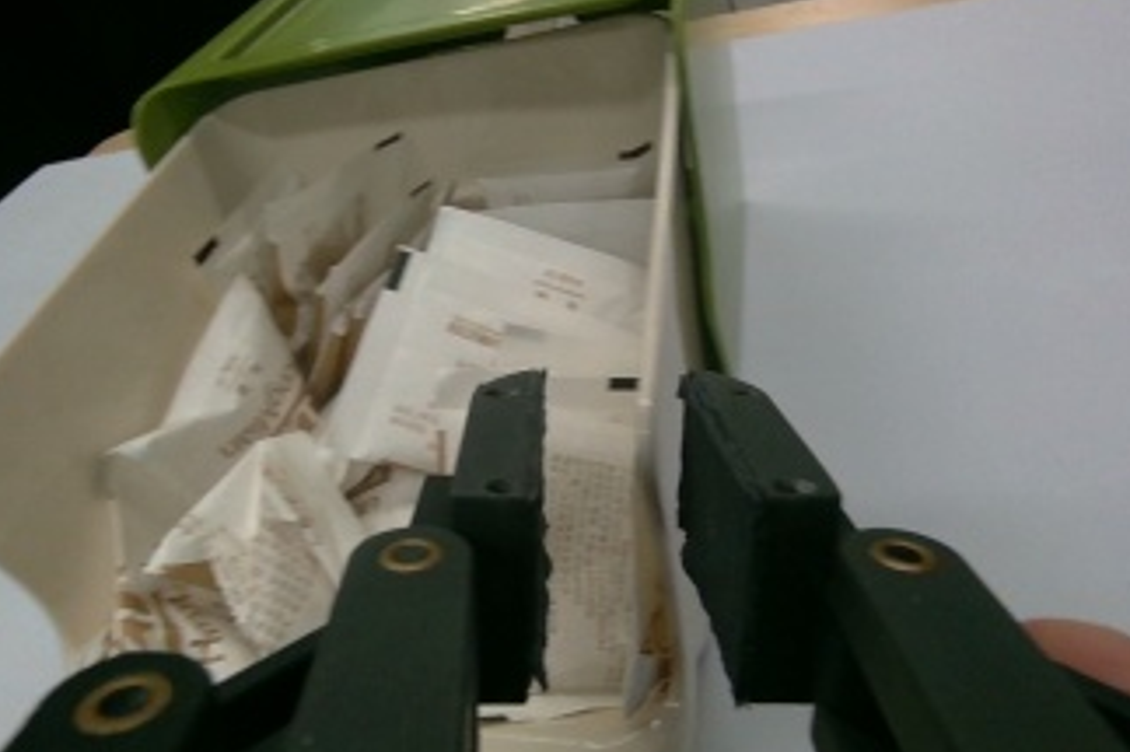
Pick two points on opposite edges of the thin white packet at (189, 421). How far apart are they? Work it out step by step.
True span ≈ 5.5 cm
Endpoints: (111, 491), (282, 341)
Apparent span = √((282 - 111)² + (491 - 341)²) = 227 px
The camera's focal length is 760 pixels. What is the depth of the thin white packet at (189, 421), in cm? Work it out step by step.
Depth = focal length · true span / apparent span = 760 · 5.5 / 227 = 18.4 cm
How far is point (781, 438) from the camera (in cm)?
8.5
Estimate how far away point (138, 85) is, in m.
1.329
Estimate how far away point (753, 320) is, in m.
0.268
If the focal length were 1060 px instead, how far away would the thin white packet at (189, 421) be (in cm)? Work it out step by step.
Depth = focal length · true span / apparent span = 1060 · 5.5 / 227 = 25.7 cm
